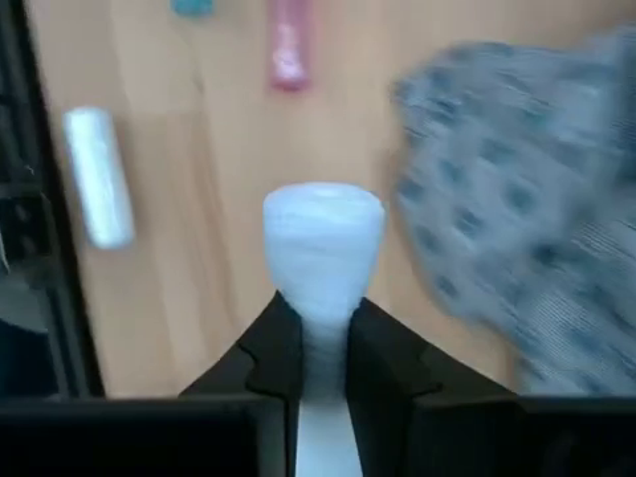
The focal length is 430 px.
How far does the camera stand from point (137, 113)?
249 mm

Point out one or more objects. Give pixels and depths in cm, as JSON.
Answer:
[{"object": "white tube", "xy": [322, 239], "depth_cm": 8.9}, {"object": "pink tube", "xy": [288, 53], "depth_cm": 24.6}, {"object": "white roll", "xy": [100, 172], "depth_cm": 21.9}]

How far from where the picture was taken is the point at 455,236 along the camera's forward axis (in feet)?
0.760

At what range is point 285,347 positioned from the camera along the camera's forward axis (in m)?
0.073

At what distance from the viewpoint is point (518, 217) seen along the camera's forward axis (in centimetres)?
20.7

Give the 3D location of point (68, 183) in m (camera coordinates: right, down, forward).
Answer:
(-0.154, -0.034, 0.252)

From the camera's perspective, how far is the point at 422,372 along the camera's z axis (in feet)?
0.217

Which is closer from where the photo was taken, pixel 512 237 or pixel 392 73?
pixel 512 237

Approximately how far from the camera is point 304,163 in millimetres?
259

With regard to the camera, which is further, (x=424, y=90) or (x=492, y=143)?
(x=424, y=90)

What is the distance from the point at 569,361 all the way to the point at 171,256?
0.757ft

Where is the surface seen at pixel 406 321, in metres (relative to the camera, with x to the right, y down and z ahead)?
(0.054, 0.052, 0.275)

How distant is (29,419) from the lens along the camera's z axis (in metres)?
0.032

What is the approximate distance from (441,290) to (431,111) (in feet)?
0.327

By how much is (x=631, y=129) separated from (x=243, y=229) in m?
0.197

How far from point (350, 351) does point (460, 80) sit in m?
0.182

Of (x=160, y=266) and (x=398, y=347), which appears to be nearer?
(x=398, y=347)

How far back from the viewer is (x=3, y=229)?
20.3 cm
